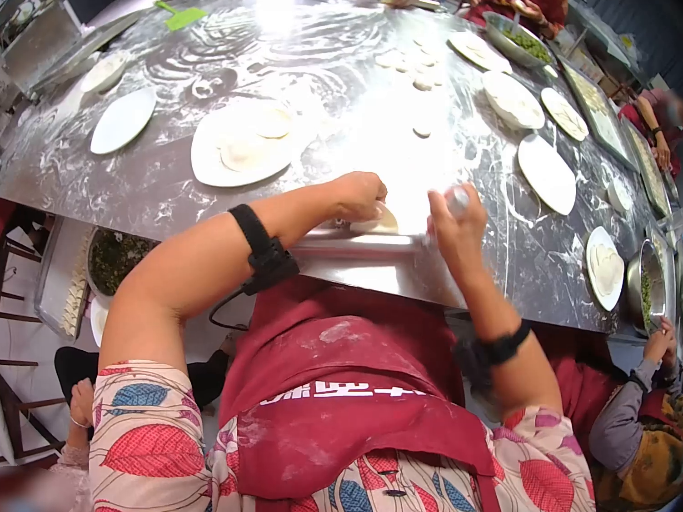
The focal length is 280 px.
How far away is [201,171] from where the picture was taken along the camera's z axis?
1.304 ft

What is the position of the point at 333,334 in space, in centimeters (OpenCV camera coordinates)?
(-1.1, 11.0, 38.1)

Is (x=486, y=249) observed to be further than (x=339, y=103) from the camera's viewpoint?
No

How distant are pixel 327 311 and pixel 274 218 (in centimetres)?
23.2

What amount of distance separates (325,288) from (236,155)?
261 mm

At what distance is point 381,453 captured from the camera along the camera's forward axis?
0.193m

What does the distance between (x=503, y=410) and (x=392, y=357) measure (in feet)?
0.587

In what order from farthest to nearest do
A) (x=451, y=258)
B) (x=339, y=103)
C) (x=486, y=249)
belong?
(x=339, y=103) → (x=486, y=249) → (x=451, y=258)

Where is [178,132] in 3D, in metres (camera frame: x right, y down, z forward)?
(-0.306, -0.238, 0.423)

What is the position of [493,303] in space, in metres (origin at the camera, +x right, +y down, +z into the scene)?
(0.188, 0.056, 0.302)

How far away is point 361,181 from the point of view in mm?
328

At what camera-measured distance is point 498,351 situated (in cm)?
29.8

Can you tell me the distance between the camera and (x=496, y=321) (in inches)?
11.76

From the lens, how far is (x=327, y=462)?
0.170 m

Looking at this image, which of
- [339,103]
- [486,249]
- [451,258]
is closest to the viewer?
[451,258]

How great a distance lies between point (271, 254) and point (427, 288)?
0.824 ft

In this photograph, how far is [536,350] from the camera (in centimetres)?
28.3

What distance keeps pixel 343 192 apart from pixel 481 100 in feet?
1.626

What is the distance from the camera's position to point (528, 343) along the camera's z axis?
28.9 cm

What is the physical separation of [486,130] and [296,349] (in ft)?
1.842

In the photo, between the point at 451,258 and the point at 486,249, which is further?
the point at 486,249

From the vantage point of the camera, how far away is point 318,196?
283 mm
